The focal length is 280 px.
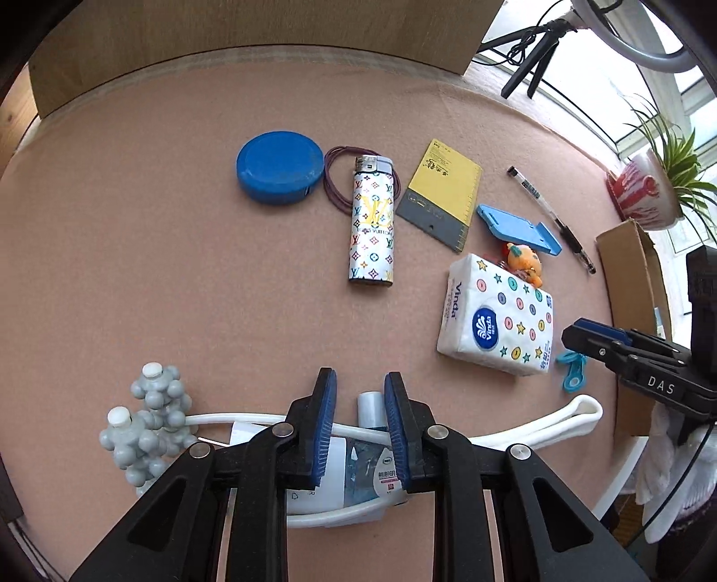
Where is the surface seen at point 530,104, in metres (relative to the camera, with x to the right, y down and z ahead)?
(0.296, -0.350, 0.316)

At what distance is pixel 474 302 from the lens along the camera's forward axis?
0.422 feet

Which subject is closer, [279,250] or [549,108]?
[279,250]

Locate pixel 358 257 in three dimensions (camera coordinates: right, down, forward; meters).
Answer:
(-0.001, -0.024, 0.134)

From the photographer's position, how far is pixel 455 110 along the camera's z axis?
0.213 m

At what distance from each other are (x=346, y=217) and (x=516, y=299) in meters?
0.106

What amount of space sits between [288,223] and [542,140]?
0.367 m

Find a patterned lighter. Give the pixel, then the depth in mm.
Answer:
(373, 228), 138 mm

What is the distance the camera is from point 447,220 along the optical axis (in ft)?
0.552

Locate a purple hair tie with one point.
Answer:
(336, 178)

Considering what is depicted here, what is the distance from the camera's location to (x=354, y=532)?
0.110 m

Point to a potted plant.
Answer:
(649, 188)

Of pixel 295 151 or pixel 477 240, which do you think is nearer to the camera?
pixel 295 151

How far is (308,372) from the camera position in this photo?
124 millimetres

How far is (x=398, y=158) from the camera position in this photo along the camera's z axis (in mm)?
171

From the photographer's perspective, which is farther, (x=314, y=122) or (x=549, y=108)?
(x=549, y=108)

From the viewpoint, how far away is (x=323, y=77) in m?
0.175

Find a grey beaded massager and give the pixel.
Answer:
(148, 421)

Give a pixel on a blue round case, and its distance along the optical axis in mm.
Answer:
[280, 166], 131 mm

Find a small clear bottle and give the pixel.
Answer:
(369, 410)

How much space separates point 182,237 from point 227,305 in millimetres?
47

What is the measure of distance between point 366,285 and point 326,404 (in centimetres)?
6.9

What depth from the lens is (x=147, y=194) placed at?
0.381 ft
